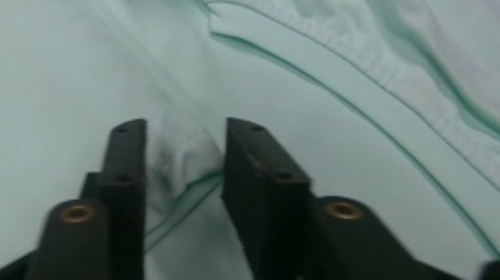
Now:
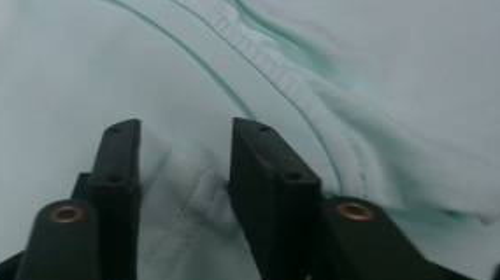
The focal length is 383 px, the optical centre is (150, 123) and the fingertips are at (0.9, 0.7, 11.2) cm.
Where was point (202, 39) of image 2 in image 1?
[417, 136]
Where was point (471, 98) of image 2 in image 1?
out of view
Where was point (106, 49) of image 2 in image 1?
[305, 135]
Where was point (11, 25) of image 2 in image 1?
[199, 94]
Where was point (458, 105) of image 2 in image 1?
out of view
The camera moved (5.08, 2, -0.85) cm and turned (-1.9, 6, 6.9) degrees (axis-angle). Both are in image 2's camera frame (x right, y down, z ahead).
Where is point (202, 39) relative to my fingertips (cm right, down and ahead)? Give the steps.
Same point in image 1: (417, 136)
Lens distortion: small
Corrected for the turn = (417, 136) rotated by (1.9, -6, -6.9) degrees = (360, 95)
Shift in x = 360 - 202 = 158 px
Pixels from centre = 360 - 150 = 210 px
Depth = (focal length · move right - pixels from centre · move ahead) / shift = (383 · 5.08 - 210 · (-0.85)) / 158 = (1945.64 - (-178.5)) / 158 = 2124.14 / 158 = 13.4 cm
Right of the camera = (x - centre x) · depth / focal length = (202 - 150) · 13.4 / 383 = 1.8 cm
Down from the camera = (y - centre y) · depth / focal length = (39 - 123) · 13.4 / 383 = -2.9 cm
From the fingertips = (right, down, depth) - fingertips = (1.8, -2.9, 13.4) - (0.9, 0.7, 11.2) = (0.9, -3.6, 2.2) cm
Would closing now pinch that exact spot? no
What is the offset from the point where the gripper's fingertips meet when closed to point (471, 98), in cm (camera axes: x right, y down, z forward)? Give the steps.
Same point in image 1: out of view, so can't triangulate
Depth ≈ 12.4 cm
Right of the camera = (x - centre x) · depth / focal length = (471 - 150) · 12.4 / 383 = 10.4 cm
Down from the camera = (y - centre y) · depth / focal length = (98 - 123) · 12.4 / 383 = -0.8 cm
From the fingertips = (right, down, depth) - fingertips = (10.4, -0.8, 12.4) - (0.9, 0.7, 11.2) = (9.5, -1.5, 1.2) cm
Would closing now pinch that exact spot? no
